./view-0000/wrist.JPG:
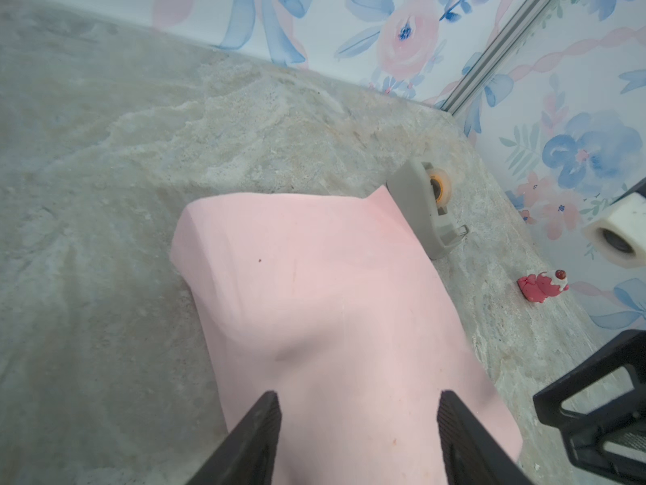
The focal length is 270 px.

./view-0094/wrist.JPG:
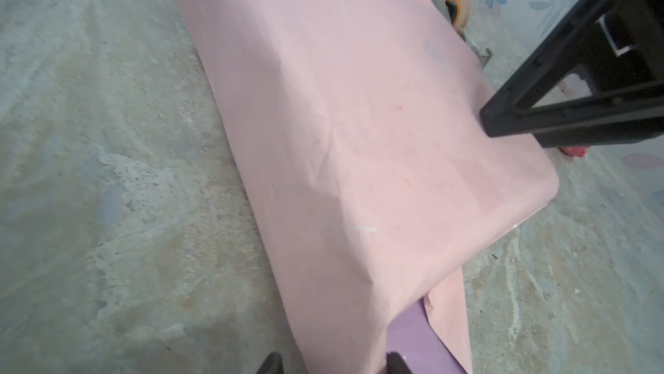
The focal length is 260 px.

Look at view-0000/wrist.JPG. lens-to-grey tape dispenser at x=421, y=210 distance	33.7 centimeters
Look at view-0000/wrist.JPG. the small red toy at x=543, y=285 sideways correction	27.3 centimeters to the right
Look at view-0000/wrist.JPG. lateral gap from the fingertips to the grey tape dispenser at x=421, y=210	7.7 centimeters to the right
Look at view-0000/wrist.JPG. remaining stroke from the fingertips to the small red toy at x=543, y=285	27.3 centimeters
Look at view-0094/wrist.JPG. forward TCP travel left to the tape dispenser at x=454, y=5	29.5 centimeters
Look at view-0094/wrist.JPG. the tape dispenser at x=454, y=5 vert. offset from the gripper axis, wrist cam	15.0 centimeters up
